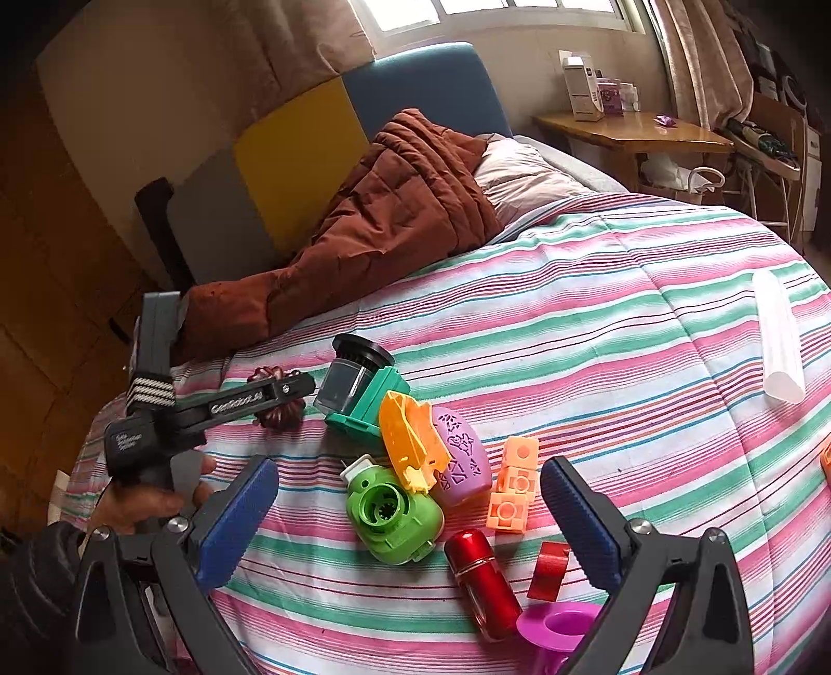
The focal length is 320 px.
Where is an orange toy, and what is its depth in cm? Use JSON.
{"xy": [410, 441], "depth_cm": 18.3}
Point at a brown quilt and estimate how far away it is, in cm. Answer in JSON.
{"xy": [374, 218], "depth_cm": 39.7}
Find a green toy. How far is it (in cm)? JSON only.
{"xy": [394, 514], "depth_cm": 16.7}
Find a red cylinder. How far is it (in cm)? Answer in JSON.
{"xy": [483, 576], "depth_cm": 14.1}
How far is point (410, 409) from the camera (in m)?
0.21
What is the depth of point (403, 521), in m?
0.17
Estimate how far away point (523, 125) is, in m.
0.83
